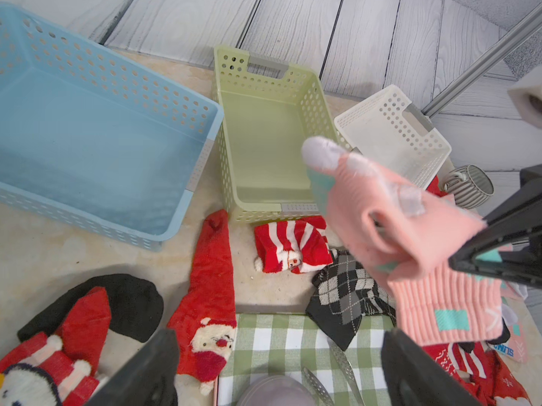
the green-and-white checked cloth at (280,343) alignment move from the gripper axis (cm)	right by 1, down by 23
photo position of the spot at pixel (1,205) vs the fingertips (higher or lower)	higher
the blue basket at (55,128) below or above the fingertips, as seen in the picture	above
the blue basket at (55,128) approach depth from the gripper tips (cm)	28
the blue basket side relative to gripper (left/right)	left
